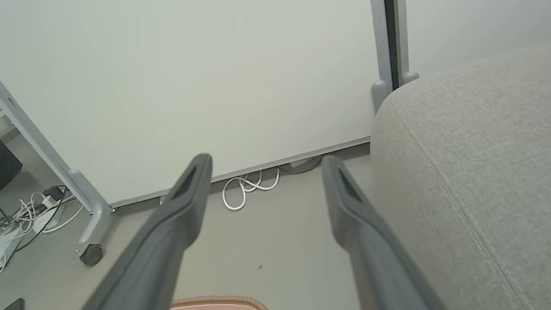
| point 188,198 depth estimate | 8.3 cm |
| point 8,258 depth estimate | 100.4 cm |
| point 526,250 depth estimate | 19.7 cm |
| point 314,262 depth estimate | 63.3 cm |
